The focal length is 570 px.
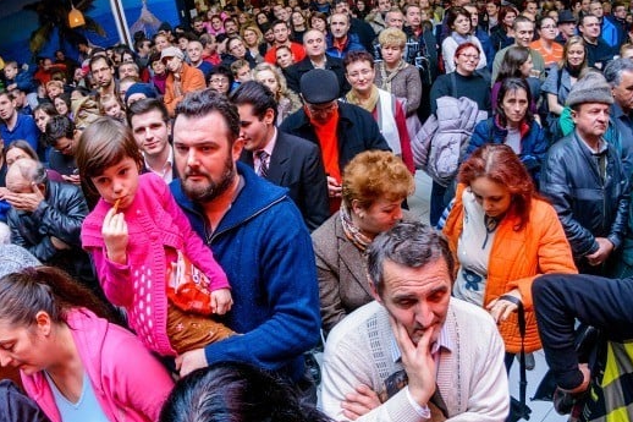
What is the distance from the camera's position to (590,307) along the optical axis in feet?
5.27

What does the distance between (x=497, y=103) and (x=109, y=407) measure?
8.94 ft

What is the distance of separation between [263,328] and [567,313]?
931mm

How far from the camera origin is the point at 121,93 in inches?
211

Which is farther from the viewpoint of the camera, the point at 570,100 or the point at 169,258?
the point at 570,100

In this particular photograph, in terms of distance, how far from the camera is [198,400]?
1.00m

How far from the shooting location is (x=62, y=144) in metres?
3.77

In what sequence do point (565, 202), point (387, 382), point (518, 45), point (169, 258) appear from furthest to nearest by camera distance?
1. point (518, 45)
2. point (565, 202)
3. point (169, 258)
4. point (387, 382)

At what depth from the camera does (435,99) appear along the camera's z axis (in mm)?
4019

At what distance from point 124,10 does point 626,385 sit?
11.0 metres

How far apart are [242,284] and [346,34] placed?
5.13 meters

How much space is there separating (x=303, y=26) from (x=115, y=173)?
7941 mm

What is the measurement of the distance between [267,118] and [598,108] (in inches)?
63.3

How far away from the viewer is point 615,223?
294 cm

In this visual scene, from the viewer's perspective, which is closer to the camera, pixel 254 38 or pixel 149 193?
pixel 149 193

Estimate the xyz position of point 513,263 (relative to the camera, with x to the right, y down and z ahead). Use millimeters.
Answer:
(780, 209, 2210)

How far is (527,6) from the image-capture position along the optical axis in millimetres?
10197

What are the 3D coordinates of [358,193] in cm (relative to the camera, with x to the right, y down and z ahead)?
(16, -6, 211)

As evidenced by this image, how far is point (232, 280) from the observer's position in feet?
6.43

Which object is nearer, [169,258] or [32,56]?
[169,258]

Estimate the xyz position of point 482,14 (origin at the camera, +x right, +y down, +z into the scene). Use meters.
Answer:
(2.70, -3.17, 9.43)

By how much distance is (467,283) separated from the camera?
7.93ft

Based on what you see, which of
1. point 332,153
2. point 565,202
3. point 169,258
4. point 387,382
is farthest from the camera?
point 332,153
